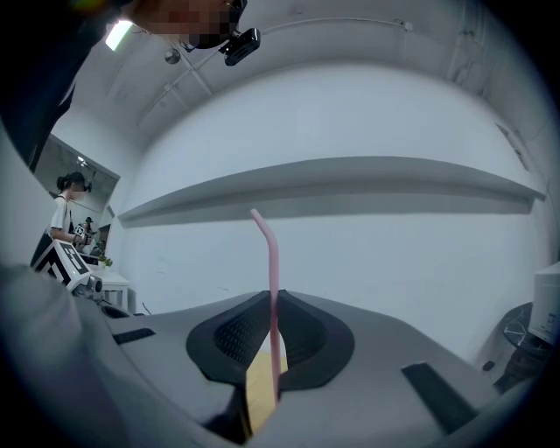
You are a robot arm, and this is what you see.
| distance from camera to point (319, 270) | 46.2 centimeters |
| distance from camera to point (314, 213) | 53.4 centimeters |
| distance from camera to point (237, 194) | 68.5 centimeters |
| distance from camera to point (283, 211) | 57.9 centimeters |
| distance from camera to point (178, 242) | 73.2 centimeters |
| distance from camera to point (263, 202) | 62.3 centimeters |
| depth to point (392, 151) | 35.0 centimeters |
| point (263, 202)–point (178, 242) distance | 63.7 centimeters |
